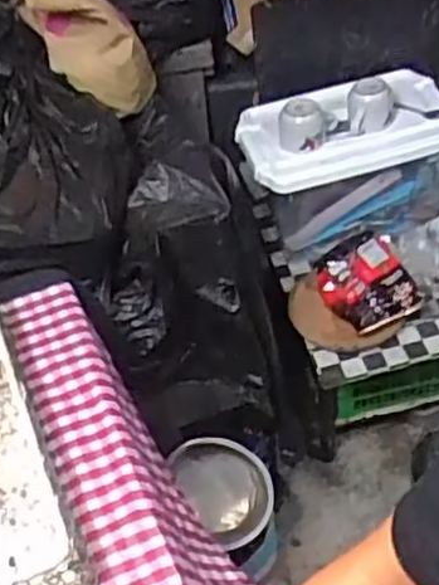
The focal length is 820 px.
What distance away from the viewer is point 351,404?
1660 millimetres

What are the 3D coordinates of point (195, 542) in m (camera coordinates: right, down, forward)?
(-0.027, 0.277, 0.892)

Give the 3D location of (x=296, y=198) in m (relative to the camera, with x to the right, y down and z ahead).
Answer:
(0.143, -0.172, 1.541)

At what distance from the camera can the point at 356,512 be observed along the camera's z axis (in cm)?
170.0

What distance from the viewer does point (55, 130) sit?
1.219 metres

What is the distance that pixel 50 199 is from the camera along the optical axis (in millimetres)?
1147

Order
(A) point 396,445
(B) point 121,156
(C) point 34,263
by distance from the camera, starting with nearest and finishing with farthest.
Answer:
(C) point 34,263
(B) point 121,156
(A) point 396,445

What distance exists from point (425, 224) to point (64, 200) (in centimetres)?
76.8

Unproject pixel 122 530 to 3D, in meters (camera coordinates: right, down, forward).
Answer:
(-0.099, 0.242, 0.830)

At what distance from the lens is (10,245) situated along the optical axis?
1085mm

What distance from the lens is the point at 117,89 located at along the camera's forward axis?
4.325 ft

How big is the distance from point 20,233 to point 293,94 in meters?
0.746

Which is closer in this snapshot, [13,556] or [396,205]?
[13,556]

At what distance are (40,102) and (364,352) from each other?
660 mm

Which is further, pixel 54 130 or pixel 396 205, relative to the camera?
pixel 396 205

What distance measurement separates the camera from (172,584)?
0.783 meters

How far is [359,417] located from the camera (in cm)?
170.3

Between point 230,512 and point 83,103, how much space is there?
2.527 ft

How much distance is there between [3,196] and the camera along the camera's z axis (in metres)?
1.094

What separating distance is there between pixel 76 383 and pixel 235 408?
20.73 inches

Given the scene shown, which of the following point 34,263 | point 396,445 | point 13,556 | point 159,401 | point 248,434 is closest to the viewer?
point 13,556

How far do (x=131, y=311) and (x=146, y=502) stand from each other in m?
0.430

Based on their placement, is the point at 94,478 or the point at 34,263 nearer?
the point at 94,478
